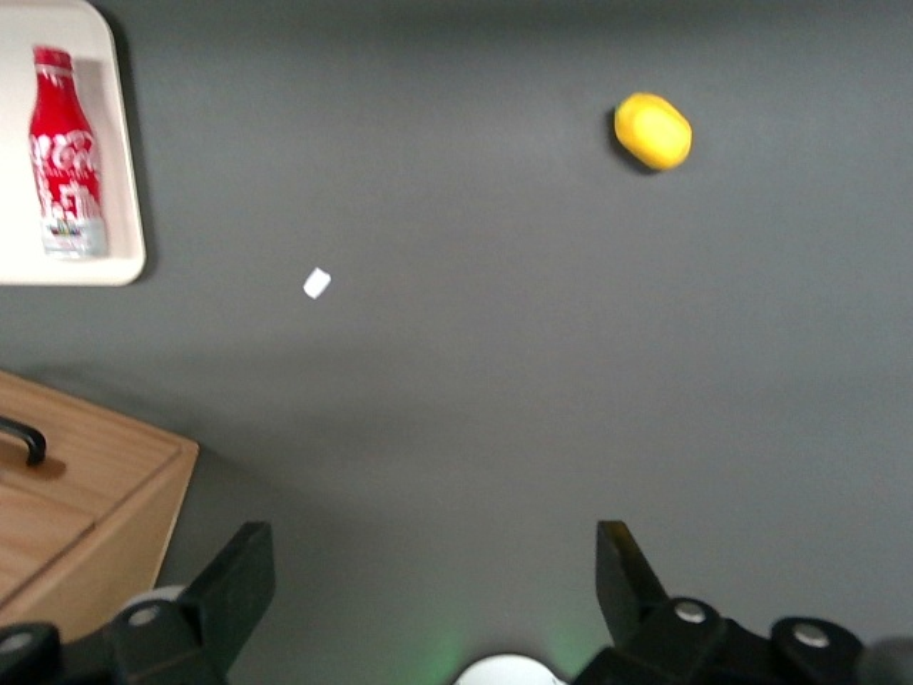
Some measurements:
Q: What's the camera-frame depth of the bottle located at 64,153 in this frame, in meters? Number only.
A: 0.508
